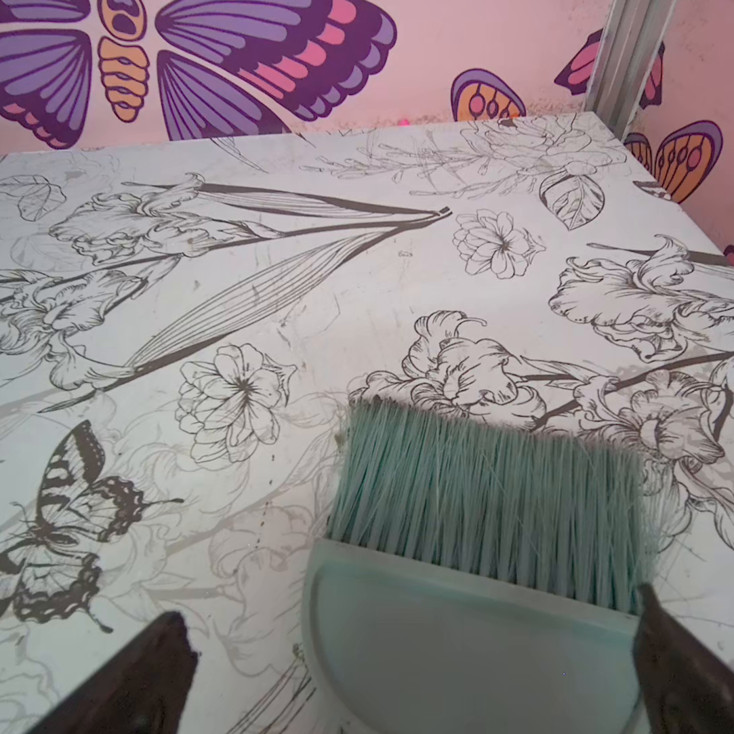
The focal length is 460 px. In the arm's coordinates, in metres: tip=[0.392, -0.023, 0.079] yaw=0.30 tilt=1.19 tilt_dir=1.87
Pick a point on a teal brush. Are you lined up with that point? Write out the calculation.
Teal brush: pixel (482, 564)
Going straight down, the gripper lands at: (411, 696)
Error right in the picture: about 0.025 m
Error up in the picture: about 0.037 m
Picture right, in the arm's axes = (cos(yaw), sin(yaw)) = (cos(0.30), sin(0.30)) = (0.955, 0.296)
Picture up, in the arm's axes = (-sin(yaw), cos(yaw)) = (-0.296, 0.955)
Move = error right * picture right + error up * picture up = 0.025 * (0.955, 0.296) + 0.037 * (-0.296, 0.955) = (0.013, 0.043) m
Target = tip + move = (0.392, -0.023) + (0.013, 0.043) = (0.405, 0.020) m
Distance to move = sqrt(0.013^2 + 0.043^2) = 0.045 m
Lined up (within 0.02 m)? 0.045 >= 0.02, so no
